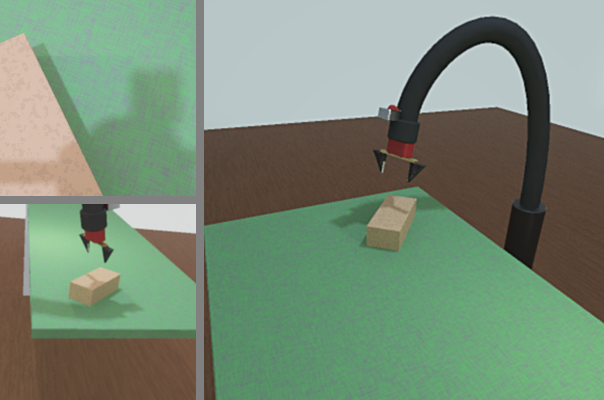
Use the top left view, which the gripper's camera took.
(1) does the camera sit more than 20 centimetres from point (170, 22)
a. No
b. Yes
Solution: b. Yes
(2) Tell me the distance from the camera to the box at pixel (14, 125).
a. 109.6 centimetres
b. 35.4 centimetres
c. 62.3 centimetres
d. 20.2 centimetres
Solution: d. 20.2 centimetres
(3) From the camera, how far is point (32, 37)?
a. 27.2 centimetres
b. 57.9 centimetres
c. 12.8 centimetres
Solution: a. 27.2 centimetres
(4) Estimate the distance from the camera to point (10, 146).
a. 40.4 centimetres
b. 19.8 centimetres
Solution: b. 19.8 centimetres
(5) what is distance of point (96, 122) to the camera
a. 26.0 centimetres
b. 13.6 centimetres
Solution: a. 26.0 centimetres
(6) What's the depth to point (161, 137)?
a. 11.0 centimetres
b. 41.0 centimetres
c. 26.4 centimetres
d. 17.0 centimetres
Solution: c. 26.4 centimetres
